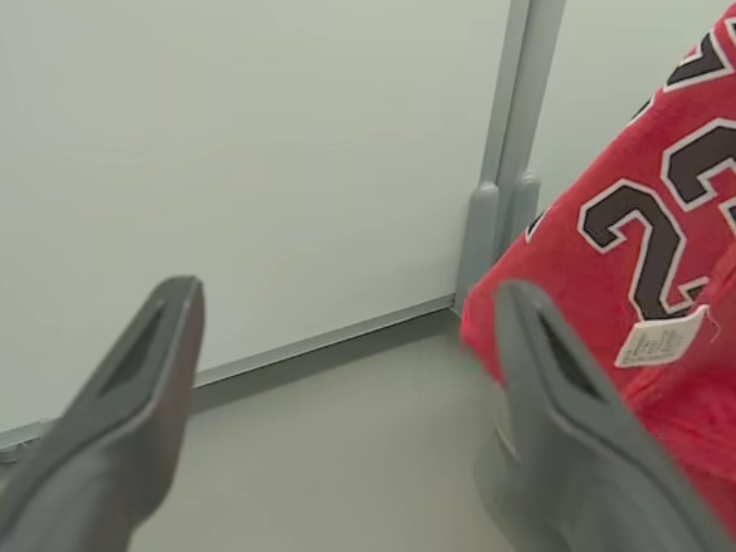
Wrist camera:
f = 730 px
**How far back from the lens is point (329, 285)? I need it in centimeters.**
About 82.4 centimeters.

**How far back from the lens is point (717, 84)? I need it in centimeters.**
About 26.7 centimeters.

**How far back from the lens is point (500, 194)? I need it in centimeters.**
About 91.0 centimeters.

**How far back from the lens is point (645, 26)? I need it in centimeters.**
About 89.7 centimeters.

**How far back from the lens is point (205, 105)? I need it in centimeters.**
About 63.0 centimeters.

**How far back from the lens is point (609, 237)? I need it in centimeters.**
About 31.8 centimeters.

